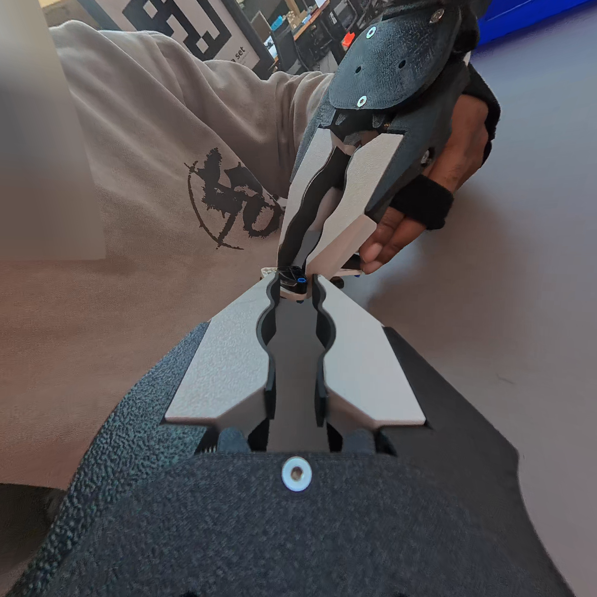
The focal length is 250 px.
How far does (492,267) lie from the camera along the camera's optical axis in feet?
0.503

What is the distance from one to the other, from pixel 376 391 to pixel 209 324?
2.47 inches

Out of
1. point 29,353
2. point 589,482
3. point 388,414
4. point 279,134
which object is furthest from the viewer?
point 279,134

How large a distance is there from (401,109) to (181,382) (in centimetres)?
15.6

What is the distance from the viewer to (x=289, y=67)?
2853 mm

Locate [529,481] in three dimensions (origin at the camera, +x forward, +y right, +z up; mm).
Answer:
(98, 90, -71)

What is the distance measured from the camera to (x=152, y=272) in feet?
0.779

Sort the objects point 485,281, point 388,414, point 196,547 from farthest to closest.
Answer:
point 485,281 → point 388,414 → point 196,547

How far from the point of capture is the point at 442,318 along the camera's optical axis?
0.510 ft

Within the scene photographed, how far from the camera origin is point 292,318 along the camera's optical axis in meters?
0.246

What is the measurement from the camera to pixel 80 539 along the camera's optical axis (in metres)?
0.044

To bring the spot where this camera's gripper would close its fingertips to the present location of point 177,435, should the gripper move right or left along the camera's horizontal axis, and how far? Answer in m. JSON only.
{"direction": "left", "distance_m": 0.029}

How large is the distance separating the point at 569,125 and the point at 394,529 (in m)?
0.273

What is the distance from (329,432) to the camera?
157mm

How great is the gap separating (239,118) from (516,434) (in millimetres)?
393

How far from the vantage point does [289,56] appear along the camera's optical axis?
2803 millimetres

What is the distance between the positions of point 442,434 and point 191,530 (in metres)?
0.056

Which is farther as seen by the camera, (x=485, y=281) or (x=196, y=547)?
(x=485, y=281)

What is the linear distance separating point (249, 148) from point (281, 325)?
24.2 cm

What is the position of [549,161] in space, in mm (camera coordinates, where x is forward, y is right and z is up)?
(170, 171, 93)

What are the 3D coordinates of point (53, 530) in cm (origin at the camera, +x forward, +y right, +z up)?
(4.7, -4.6, -4.3)

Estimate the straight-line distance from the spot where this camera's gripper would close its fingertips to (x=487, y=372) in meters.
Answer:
0.111

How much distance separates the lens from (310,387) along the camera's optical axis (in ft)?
0.613

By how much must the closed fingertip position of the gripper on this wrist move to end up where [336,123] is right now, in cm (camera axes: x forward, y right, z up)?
(0.1, 2.4, 9.3)

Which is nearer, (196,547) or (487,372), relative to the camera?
(196,547)

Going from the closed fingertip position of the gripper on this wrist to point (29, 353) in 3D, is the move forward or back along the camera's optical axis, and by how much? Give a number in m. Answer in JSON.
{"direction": "forward", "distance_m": 0.025}
